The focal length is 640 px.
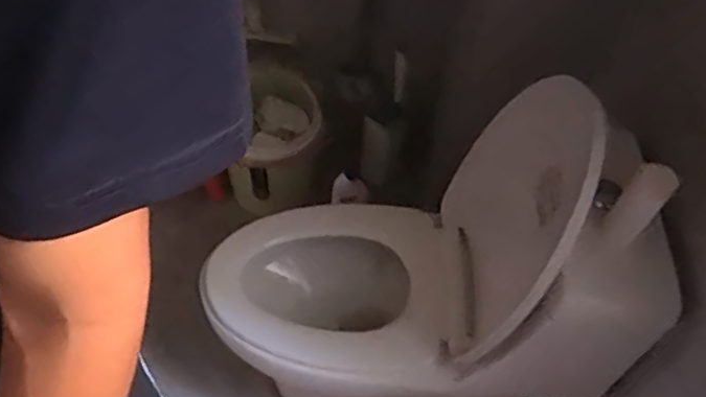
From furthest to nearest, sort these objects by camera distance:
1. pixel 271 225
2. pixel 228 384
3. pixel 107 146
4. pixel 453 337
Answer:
pixel 228 384 > pixel 271 225 > pixel 453 337 > pixel 107 146

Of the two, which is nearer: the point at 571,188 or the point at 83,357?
the point at 83,357

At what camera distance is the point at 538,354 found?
3.094 ft

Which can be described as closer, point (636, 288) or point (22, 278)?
point (22, 278)

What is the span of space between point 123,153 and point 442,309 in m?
0.911

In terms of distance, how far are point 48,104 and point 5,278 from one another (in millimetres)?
122

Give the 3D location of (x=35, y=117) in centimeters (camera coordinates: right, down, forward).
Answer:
(-11.3, -2.9, 22.9)

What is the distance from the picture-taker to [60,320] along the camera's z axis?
1.003 ft

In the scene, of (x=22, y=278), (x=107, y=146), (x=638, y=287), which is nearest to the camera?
(x=107, y=146)

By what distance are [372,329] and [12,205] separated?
892 millimetres

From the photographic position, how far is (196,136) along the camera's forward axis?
0.275 metres

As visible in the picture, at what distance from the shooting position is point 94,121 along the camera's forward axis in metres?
0.239

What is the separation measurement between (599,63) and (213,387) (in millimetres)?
977

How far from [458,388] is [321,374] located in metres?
0.221

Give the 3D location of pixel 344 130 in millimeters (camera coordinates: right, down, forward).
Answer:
(-20, -164, 1547)

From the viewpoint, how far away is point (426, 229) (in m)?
1.178

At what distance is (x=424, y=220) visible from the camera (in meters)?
1.189

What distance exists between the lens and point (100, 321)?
0.308 metres

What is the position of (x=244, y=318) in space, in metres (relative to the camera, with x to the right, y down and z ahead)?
(-0.182, 0.201, 1.070)

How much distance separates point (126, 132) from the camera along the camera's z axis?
25.1 cm

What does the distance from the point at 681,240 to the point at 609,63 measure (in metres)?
0.304

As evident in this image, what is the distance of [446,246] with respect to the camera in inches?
45.56

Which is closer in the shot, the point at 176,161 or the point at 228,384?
the point at 176,161
